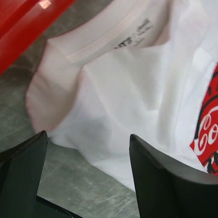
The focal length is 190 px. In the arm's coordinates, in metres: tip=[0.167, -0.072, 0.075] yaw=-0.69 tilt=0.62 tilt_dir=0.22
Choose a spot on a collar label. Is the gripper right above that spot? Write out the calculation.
Collar label: at (134, 36)
Where the gripper would land: (70, 114)
Gap right in the image ~ 0.083 m
Gap up in the image ~ 0.076 m
Image right, in the arm's axes = (cos(yaw), sin(yaw)) = (cos(-0.69), sin(-0.69)) = (0.771, -0.637)
Image up, in the arm's axes = (-sin(yaw), cos(yaw)) = (0.637, 0.771)
Move = gap right * image right + gap up * image up = 0.083 * (0.771, -0.637) + 0.076 * (0.637, 0.771) = (0.112, 0.006) m
Target = tip + move = (0.167, -0.072) + (0.112, 0.006) = (0.279, -0.066) m
Length of the move = sqrt(0.112**2 + 0.006**2) = 0.112 m
Lined up (within 0.02 m)? 0.112 >= 0.02, so no
